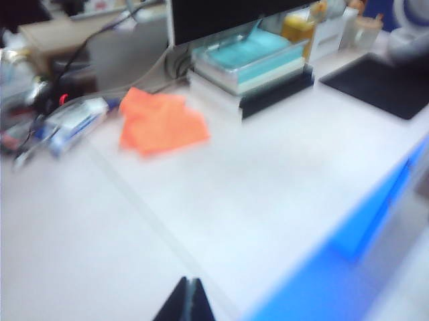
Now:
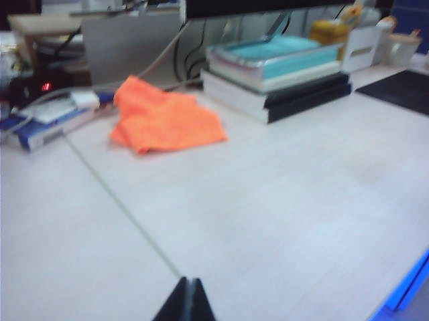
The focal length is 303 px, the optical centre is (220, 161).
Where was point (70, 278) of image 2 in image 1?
[112, 248]
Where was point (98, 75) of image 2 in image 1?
[104, 82]
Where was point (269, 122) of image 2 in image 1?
[243, 119]
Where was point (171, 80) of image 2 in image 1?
[163, 79]
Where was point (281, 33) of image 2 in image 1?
[256, 27]
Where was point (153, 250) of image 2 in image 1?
[162, 228]
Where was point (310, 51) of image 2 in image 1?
[279, 51]
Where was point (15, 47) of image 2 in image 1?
[25, 51]
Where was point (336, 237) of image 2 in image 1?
[280, 214]
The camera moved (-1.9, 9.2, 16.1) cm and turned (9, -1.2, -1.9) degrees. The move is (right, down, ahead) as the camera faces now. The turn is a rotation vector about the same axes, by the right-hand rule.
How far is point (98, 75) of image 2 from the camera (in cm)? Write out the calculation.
Same point in image 1: (104, 82)
Lens distortion: small
Corrected for the turn = (104, 82) rotated by (-9, 1.2, 1.9) degrees = (116, 128)
Shift in y = 128 - 75 = 53 px
Pixels from centre = 128 - 161 = -33 px
Depth = (focal length * move down - pixels from centre * move ahead) / shift = (303 * 9.2 - (-33) * 16.1) / 53 = (2787.6 - (-531.3)) / 53 = 3318.9 / 53 = 62.6 cm
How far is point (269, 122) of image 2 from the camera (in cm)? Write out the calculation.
Same point in image 1: (243, 119)
Lens distortion: small
Corrected for the turn = (243, 119) rotated by (-9, 1.2, 1.9) degrees = (250, 168)
Shift in y = 168 - 122 = 46 px
Pixels from centre = 168 - 161 = 7 px
Depth = (focal length * move down - pixels from centre * move ahead) / shift = (303 * 9.2 - 7 * 16.1) / 46 = (2787.6 - 112.7) / 46 = 2674.9 / 46 = 58.1 cm
